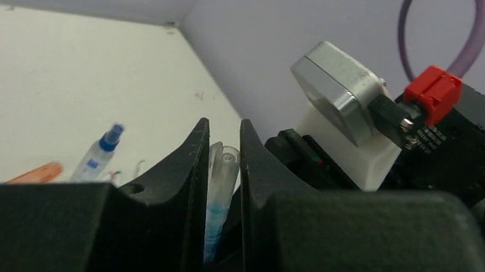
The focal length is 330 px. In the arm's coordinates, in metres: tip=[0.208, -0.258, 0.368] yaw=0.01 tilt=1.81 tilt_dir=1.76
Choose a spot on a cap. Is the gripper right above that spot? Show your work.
Cap: at (222, 176)
Spot straight below the gripper: below the picture
Gap right in the picture ≈ 0.003 m
Gap up in the picture ≈ -0.016 m (as if seen from straight overhead; perspective puts the point's pixel above the landing spot)
Picture right, in the arm's axes = (cos(yaw), sin(yaw)) = (cos(0.01), sin(0.01)) = (1.000, 0.010)
Picture up, in the arm's axes = (-sin(yaw), cos(yaw)) = (-0.010, 1.000)
Move = gap right × picture right + gap up × picture up = 0.003 × (1.000, 0.010) + (-0.016) × (-0.010, 1.000) = (0.003, -0.016) m
Goal = tip + move = (0.208, -0.258) + (0.003, -0.016) = (0.211, -0.274) m
Length of the move = √(0.003² + (-0.016)²) = 0.016 m
Lined up (within 0.02 m)? 0.016 < 0.02, so yes
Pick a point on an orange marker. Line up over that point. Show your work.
Orange marker: at (37, 173)
Spot straight below the gripper: below the picture
Gap right in the picture ≈ -0.071 m
Gap up in the picture ≈ 0.200 m
Picture right, in the arm's axes = (cos(yaw), sin(yaw)) = (cos(0.01), sin(0.01)) = (1.000, 0.010)
Picture up, in the arm's axes = (-sin(yaw), cos(yaw)) = (-0.010, 1.000)
Move = gap right × picture right + gap up × picture up = -0.071 × (1.000, 0.010) + 0.200 × (-0.010, 1.000) = (-0.073, 0.199) m
Goal = tip + move = (0.208, -0.258) + (-0.073, 0.199) = (0.135, -0.059) m
Length of the move = √((-0.073)² + 0.199²) = 0.212 m
Lined up to begin with (within 0.02 m)? 0.212 ≥ 0.02, so no
